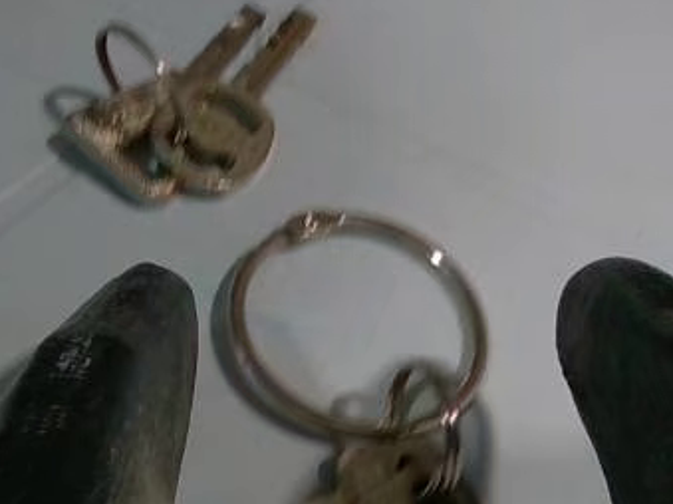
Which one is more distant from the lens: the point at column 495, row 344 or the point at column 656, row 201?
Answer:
The point at column 656, row 201
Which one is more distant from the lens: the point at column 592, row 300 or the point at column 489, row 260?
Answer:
The point at column 489, row 260
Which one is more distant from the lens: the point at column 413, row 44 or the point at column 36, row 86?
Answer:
The point at column 413, row 44
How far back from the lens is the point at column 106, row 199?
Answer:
0.137 m
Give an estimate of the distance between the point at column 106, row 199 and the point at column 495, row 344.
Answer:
0.070 m
